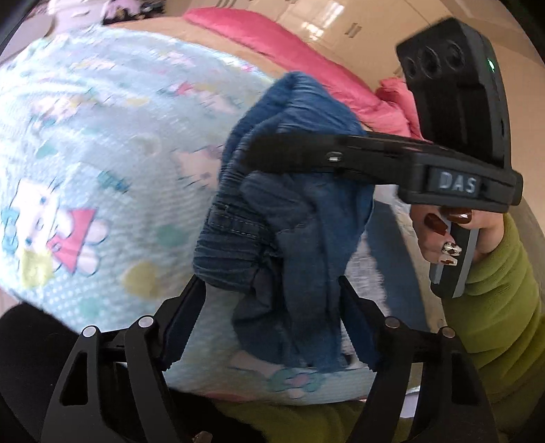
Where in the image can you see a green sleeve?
[498, 274]

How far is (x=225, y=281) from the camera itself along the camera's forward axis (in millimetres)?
109

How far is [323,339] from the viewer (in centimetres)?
11.2

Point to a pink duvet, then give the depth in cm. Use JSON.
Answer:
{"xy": [272, 41], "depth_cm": 72.9}

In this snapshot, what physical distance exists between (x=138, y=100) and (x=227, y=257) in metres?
0.239

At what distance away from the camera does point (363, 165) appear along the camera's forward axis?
7.7 cm

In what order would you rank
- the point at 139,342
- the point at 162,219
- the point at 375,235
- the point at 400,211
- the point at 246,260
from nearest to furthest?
the point at 139,342 → the point at 246,260 → the point at 162,219 → the point at 375,235 → the point at 400,211

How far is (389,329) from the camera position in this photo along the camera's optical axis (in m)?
0.066

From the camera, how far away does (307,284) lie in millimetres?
104

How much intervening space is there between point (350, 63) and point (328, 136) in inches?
110.93

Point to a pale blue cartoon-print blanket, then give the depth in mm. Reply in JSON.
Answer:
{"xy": [97, 151], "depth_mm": 132}

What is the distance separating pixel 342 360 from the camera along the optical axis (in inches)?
5.40

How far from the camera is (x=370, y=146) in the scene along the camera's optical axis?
73mm

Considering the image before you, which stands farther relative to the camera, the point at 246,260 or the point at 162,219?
the point at 162,219

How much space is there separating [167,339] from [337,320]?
8.9cm

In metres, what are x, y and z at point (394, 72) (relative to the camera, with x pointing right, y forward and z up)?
(1.540, 1.879, 1.883)

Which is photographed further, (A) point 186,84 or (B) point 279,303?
(A) point 186,84

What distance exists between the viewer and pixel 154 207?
0.467ft

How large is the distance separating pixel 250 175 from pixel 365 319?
3.13 inches

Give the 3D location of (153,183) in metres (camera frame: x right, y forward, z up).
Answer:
(-0.096, 0.152, 0.031)
